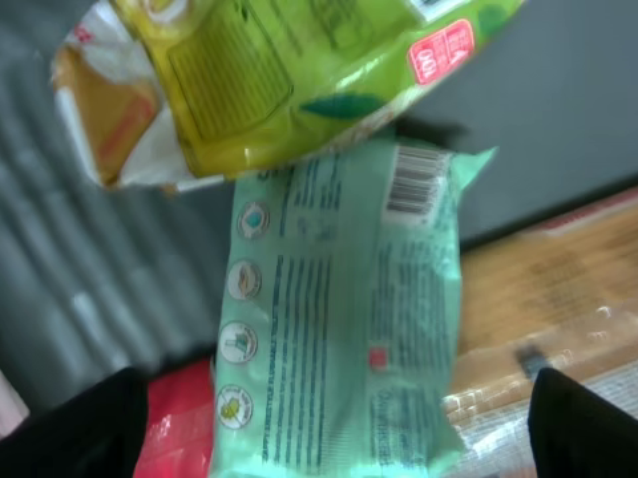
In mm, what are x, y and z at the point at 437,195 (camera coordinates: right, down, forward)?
(40, -15, 145)

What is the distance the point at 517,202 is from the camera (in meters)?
0.170

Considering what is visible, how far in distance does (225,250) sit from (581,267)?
13.4 centimetres

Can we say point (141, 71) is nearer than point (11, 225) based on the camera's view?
Yes

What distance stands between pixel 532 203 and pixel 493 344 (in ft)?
0.195

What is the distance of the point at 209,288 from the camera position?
7.02 inches

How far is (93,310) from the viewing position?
0.179 meters

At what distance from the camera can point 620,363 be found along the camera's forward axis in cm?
14.6

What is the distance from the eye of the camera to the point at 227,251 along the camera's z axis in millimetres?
174

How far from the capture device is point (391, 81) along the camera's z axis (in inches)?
4.52

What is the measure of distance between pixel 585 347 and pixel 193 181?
0.142 m

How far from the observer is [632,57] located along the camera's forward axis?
0.157 m

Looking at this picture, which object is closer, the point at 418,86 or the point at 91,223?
the point at 418,86

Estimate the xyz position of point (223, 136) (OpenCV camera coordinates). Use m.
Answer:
(-0.027, -0.029, 0.122)

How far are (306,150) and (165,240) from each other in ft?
0.260

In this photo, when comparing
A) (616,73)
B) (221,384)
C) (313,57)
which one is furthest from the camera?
(616,73)

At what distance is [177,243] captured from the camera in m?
0.174
